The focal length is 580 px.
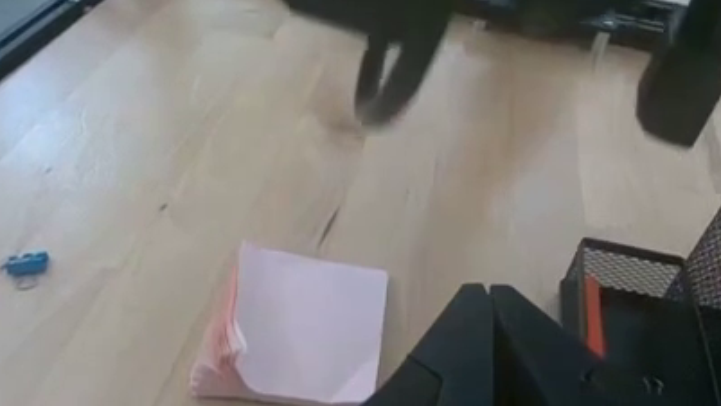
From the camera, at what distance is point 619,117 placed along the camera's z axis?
42.1 centimetres

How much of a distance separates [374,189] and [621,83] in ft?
0.82

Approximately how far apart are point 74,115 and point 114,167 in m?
0.06

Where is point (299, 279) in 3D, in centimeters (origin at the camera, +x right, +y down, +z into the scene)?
(-2.8, 3.7, 28.4)

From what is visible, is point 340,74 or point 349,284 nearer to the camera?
point 349,284

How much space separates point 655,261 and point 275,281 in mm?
184

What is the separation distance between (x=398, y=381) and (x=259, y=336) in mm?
203

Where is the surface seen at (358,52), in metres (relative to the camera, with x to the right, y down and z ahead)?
(0.000, -0.115, 0.457)

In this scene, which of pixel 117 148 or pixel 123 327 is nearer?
pixel 123 327

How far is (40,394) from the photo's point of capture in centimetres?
24.5

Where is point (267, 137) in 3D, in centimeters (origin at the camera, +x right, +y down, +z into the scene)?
(-5.7, -4.0, 37.6)

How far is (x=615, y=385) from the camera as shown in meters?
0.07

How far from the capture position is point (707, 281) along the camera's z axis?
0.25 meters

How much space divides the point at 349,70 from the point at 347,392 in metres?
0.26

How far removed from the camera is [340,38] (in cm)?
47.1

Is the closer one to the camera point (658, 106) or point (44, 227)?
point (658, 106)

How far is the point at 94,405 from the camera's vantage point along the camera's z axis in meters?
0.24

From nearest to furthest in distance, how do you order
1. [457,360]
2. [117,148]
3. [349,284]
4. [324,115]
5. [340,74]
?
1. [457,360]
2. [349,284]
3. [117,148]
4. [324,115]
5. [340,74]

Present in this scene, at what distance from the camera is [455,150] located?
37.8 centimetres

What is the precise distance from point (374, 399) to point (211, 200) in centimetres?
27.8

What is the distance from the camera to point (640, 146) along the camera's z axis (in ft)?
1.30

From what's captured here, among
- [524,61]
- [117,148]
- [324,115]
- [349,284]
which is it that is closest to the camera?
[349,284]

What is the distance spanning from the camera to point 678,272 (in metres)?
0.27
